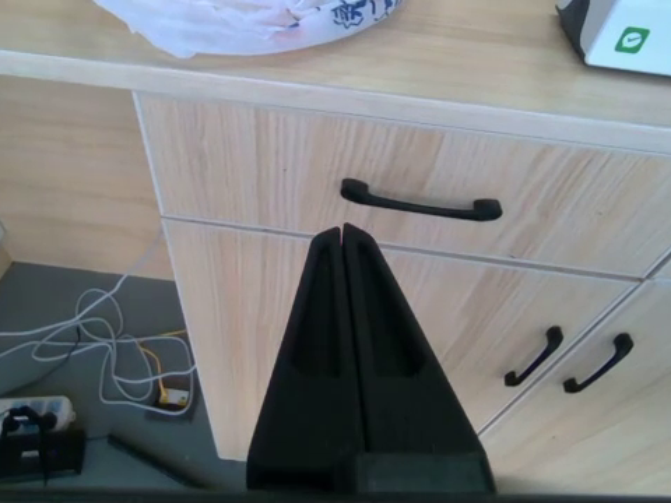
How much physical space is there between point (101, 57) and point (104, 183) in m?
0.823

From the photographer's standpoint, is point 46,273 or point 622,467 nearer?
point 622,467

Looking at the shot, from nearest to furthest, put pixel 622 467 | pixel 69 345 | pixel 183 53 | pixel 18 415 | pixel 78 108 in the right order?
pixel 183 53
pixel 622 467
pixel 78 108
pixel 18 415
pixel 69 345

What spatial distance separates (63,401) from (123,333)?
0.215 m

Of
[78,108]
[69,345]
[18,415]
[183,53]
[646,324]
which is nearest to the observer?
[183,53]

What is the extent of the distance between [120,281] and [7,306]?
0.297 meters

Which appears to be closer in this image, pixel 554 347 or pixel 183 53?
pixel 183 53

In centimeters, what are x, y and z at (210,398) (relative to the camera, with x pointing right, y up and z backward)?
(-19.7, -23.4, -71.6)

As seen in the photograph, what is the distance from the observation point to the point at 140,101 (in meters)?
0.320

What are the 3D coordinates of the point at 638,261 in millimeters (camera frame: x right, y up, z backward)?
(255, -9, -404)

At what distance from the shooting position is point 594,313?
465mm

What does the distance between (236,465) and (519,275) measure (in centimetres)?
85.0

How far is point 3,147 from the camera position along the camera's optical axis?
3.240ft

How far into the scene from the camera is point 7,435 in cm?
97.5

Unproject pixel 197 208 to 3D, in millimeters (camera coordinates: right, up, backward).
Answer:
(-117, 36, -388)

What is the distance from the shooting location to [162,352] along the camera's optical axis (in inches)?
46.11

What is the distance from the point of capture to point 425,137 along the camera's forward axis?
0.320m

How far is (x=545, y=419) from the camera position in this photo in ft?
2.200

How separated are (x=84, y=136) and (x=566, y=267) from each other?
3.085 feet

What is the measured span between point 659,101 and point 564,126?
2.98 inches

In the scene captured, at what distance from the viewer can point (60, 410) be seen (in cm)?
102.9

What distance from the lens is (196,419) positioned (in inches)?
42.53

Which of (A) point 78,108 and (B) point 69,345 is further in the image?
(B) point 69,345
